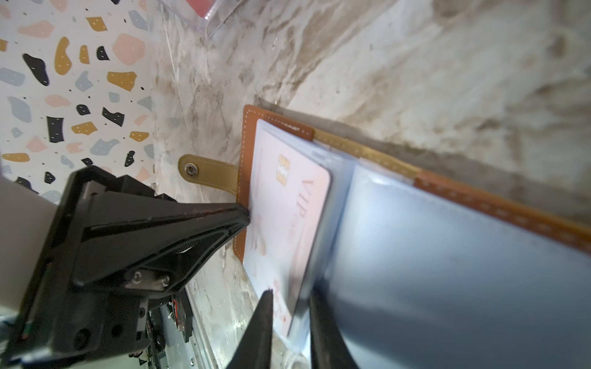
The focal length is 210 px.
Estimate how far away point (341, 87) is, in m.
0.078
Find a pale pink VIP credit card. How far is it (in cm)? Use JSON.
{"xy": [290, 182], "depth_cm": 8.8}
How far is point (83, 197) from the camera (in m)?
0.125
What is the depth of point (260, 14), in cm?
11.4
